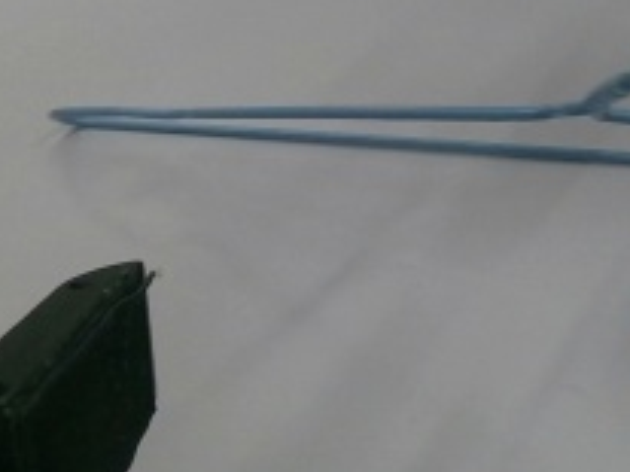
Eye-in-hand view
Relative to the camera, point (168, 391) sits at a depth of 8.3 inches.
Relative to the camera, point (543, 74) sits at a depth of 12.5 inches.
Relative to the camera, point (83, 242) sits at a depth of 10.1 inches.
